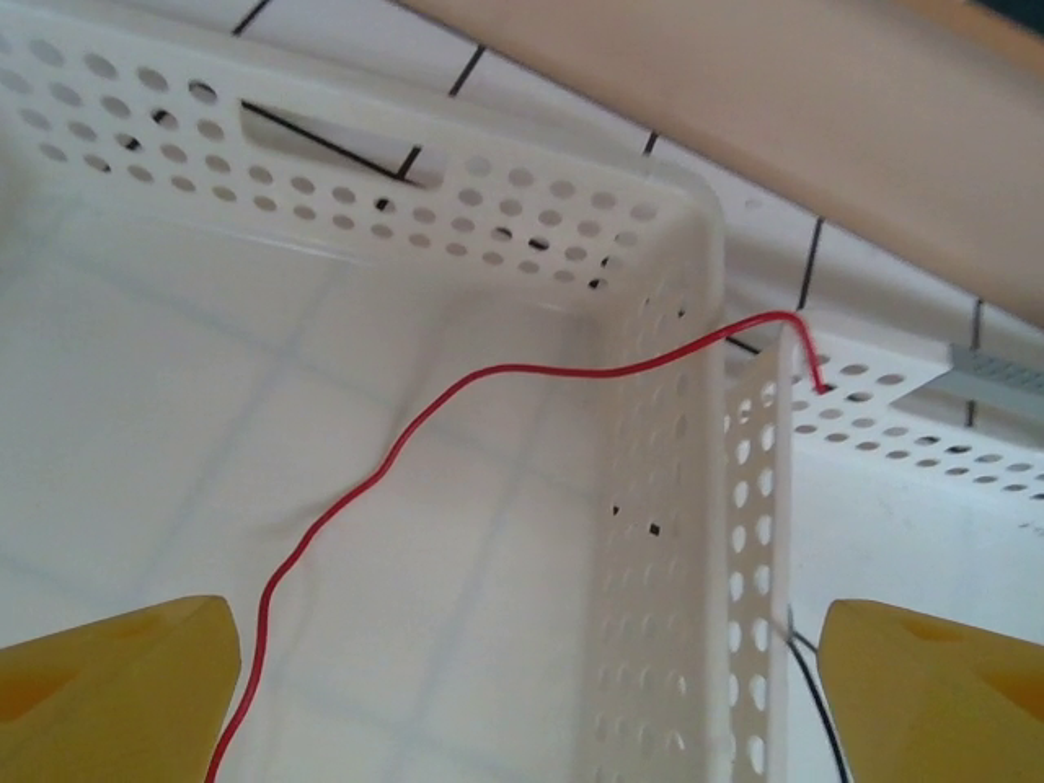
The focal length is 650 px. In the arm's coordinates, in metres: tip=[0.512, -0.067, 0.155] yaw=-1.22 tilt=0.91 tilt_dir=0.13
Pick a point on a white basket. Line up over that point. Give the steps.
White basket: at (121, 105)
Where the gripper would land: (413, 656)
Offset right in the picture ≈ -0.116 m
Offset up in the picture ≈ 0.171 m
Picture right, in the arm's axes = (cos(yaw), sin(yaw)) = (cos(-1.22), sin(-1.22)) = (0.344, -0.939)
Picture up, in the arm's axes = (-sin(yaw), cos(yaw)) = (0.939, 0.344)
Move = offset right × picture right + offset up × picture up = -0.116 × (0.344, -0.939) + 0.171 × (0.939, 0.344) = (0.121, 0.168) m
New position = tip + move = (0.512, -0.067) + (0.121, 0.168) = (0.633, 0.101) m
Distance to move = √(0.121² + 0.168²) = 0.207 m
Lined up to begin with (within 0.02 m)? 0.207 ≥ 0.02, so no
